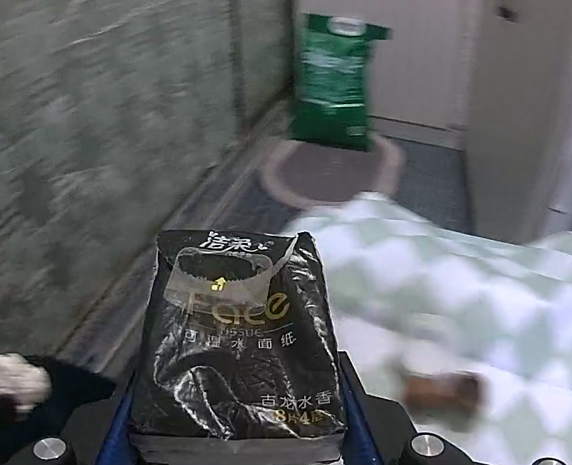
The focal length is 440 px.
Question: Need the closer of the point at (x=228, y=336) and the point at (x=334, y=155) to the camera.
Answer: the point at (x=228, y=336)

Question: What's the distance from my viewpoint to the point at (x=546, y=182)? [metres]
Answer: 0.538 m

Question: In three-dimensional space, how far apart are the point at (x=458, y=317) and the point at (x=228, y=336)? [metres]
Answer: 0.147 m

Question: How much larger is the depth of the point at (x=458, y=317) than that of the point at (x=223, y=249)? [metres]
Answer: 0.080 m

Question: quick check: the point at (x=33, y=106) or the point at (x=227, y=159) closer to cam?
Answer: the point at (x=33, y=106)

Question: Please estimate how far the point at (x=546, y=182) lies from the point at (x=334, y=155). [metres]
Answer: 0.848 m

